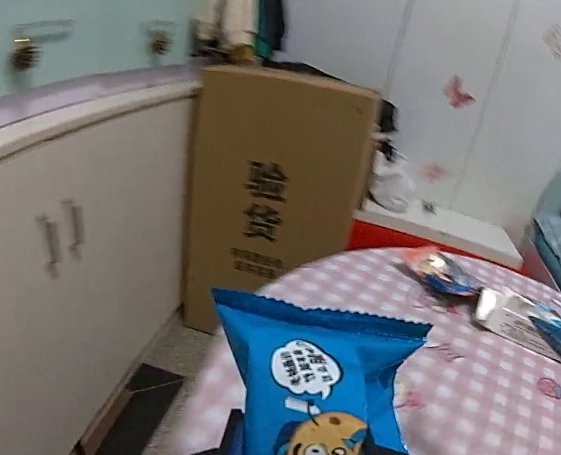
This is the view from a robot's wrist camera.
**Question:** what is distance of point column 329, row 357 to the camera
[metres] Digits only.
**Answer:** 0.11

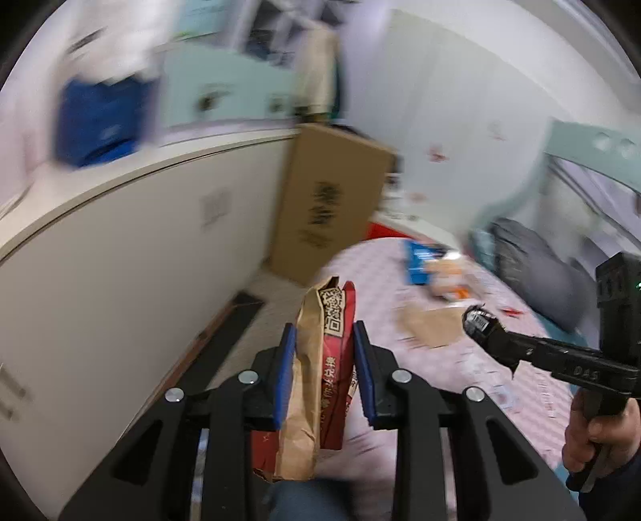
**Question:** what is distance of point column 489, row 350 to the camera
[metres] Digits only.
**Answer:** 0.16

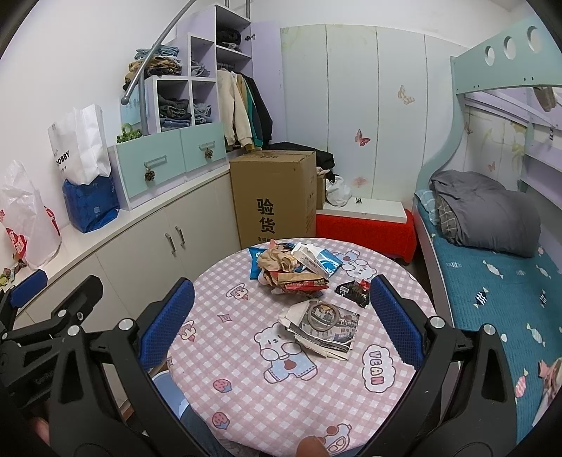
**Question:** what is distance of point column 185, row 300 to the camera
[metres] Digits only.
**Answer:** 0.10

